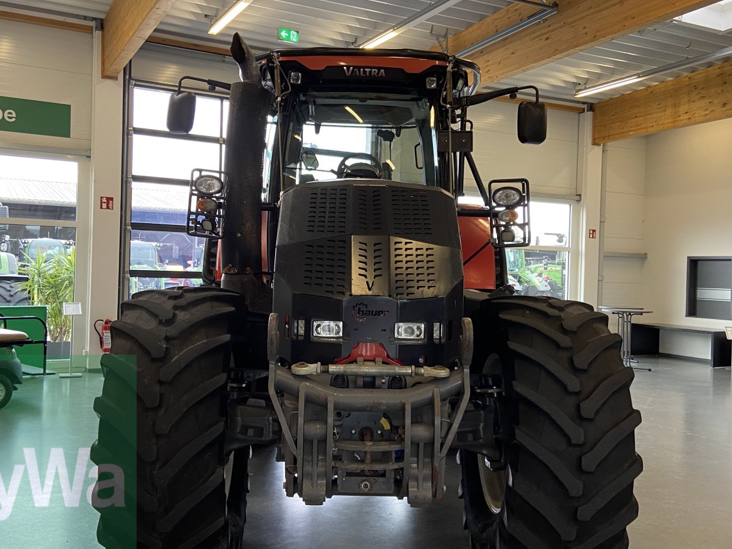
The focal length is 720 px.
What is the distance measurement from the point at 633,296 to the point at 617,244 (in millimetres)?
1269

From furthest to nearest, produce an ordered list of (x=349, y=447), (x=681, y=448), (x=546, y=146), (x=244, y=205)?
(x=546, y=146) > (x=681, y=448) > (x=244, y=205) > (x=349, y=447)

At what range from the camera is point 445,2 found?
9.53 m

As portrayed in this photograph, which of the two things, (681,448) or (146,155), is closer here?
(681,448)

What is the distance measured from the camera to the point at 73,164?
10.5 m

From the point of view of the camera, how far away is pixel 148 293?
356 centimetres

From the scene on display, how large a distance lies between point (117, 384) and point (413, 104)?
2.11m

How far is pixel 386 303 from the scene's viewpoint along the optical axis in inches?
117

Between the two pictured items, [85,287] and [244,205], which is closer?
[244,205]

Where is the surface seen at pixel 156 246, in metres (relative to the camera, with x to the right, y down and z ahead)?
(-3.26, -0.43, 11.22)

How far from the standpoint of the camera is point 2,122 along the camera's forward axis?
9860 millimetres

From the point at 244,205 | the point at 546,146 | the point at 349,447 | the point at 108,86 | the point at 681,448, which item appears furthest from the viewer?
the point at 546,146

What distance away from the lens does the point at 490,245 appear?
4803 mm

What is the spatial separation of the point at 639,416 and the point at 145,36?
24.8 ft

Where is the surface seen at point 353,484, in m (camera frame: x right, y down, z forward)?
(-0.05, 0.84, 2.89)

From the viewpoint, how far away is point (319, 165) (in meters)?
3.92

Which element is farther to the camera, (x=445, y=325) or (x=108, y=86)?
(x=108, y=86)

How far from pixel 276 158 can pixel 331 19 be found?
7.31 m

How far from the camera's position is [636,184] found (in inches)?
635

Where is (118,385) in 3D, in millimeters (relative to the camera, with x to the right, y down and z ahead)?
(-1080, 483, 3147)

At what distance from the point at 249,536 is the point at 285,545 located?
9.2 inches

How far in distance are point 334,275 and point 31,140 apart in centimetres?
858

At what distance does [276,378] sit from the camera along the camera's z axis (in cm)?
289
